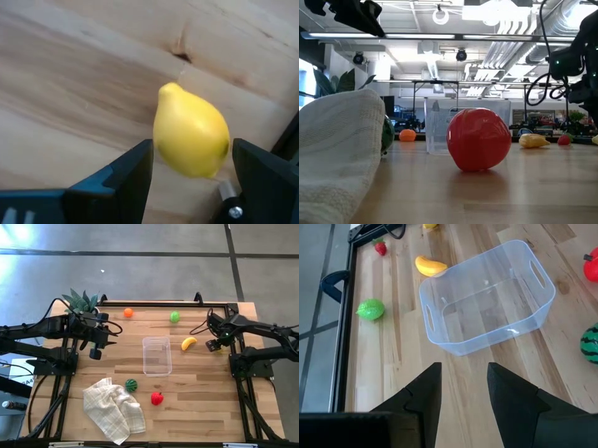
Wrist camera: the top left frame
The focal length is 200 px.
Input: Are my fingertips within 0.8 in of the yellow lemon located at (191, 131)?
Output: Yes
